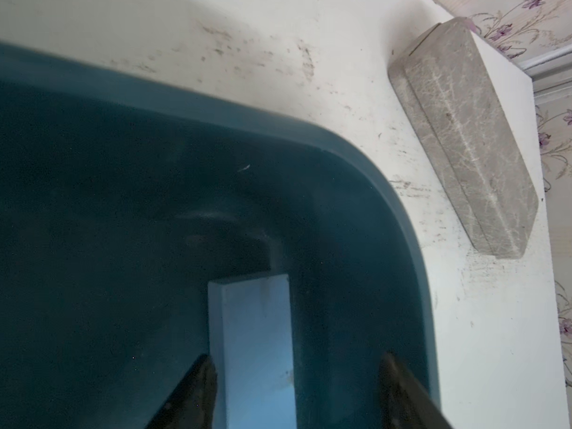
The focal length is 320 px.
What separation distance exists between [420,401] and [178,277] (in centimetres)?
8.4

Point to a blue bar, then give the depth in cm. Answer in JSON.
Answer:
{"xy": [252, 366], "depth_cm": 11.9}

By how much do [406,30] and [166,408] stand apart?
0.811ft

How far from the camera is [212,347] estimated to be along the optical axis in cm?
12.0

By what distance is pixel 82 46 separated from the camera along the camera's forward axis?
0.338 feet

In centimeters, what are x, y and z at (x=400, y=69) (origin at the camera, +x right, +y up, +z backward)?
(7.3, 8.6, -19.2)

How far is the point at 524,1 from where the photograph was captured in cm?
29.7

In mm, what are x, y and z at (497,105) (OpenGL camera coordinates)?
(154, 74, -217)

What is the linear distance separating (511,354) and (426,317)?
245 mm

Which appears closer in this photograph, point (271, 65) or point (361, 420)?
point (361, 420)

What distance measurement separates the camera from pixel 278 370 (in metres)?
0.125

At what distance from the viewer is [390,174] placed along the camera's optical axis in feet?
0.642

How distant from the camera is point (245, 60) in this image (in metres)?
0.140

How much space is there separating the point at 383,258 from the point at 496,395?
234mm

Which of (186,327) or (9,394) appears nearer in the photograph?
(9,394)

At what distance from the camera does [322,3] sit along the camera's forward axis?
0.563 ft

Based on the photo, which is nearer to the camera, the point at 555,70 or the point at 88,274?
the point at 88,274

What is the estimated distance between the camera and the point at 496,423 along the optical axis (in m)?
0.248
